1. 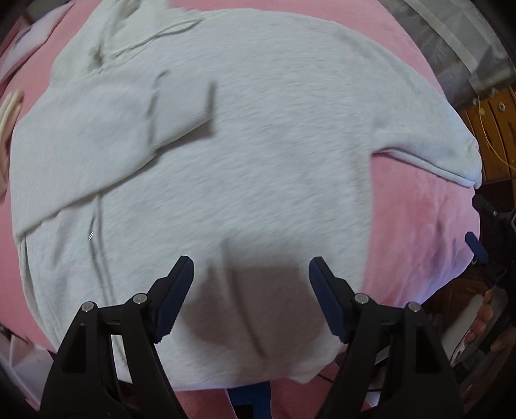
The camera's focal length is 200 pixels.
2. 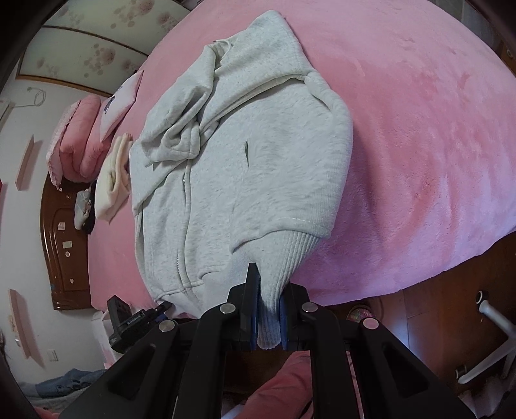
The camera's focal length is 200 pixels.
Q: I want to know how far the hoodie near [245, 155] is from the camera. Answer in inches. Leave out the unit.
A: 12.6
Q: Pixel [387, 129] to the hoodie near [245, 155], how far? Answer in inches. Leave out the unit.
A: 9.0
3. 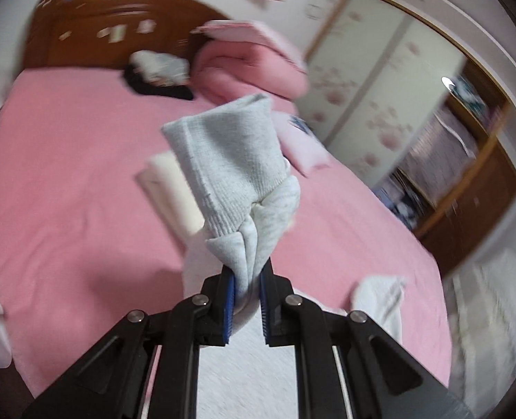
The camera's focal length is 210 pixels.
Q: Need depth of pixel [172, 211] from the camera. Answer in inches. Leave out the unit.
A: 16.7
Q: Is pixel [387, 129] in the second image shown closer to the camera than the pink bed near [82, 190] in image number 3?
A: yes
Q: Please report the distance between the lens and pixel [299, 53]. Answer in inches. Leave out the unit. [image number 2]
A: 10.0
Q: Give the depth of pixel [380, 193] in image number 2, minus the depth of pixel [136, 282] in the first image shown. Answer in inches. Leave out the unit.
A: 1.4
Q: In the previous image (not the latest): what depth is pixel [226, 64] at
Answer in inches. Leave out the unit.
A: 13.4
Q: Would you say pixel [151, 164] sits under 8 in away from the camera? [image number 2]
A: no
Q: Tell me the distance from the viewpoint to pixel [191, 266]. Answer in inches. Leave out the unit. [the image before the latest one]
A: 14.1
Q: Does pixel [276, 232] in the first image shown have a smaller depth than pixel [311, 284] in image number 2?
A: yes
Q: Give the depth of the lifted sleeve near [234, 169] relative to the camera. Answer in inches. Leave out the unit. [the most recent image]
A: 4.3
